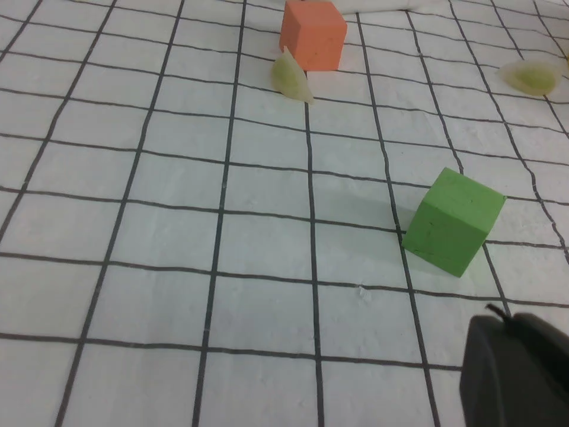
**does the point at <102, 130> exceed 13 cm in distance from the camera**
Yes

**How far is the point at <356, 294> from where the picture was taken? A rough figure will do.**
26 cm

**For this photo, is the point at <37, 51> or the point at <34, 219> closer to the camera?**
The point at <34, 219>

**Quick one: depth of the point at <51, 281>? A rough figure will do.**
23 cm

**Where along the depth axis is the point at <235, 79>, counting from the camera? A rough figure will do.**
37 cm

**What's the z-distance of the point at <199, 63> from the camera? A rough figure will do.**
38 cm

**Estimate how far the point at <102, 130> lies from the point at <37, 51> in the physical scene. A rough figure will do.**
9 cm

